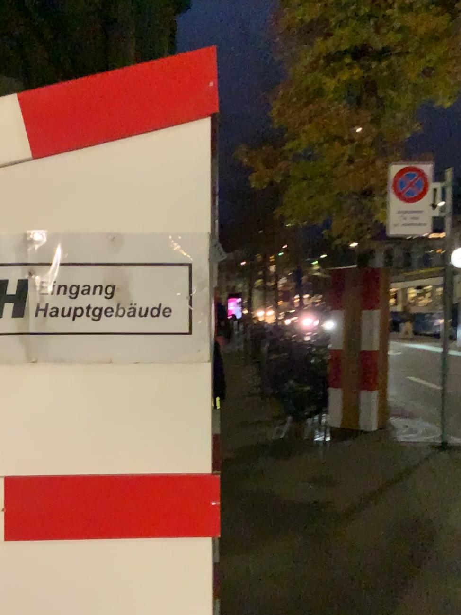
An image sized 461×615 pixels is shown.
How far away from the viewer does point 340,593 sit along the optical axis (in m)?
3.89

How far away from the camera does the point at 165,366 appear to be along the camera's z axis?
174 cm

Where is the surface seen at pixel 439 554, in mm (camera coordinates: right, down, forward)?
(1262, 1495, 4525)

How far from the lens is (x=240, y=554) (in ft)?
14.9

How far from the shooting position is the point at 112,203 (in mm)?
1733

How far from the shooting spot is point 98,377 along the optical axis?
1736mm

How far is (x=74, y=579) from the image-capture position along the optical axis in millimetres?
1721

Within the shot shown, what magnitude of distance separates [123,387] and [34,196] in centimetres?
49

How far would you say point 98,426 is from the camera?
1.73m

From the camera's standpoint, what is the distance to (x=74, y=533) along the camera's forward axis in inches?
67.1

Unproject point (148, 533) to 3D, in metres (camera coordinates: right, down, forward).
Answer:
(-0.19, 0.52, 1.71)

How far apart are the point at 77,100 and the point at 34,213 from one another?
0.27 m

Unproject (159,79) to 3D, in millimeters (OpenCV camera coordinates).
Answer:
(-162, -515, 1714)

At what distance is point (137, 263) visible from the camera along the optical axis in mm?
1704
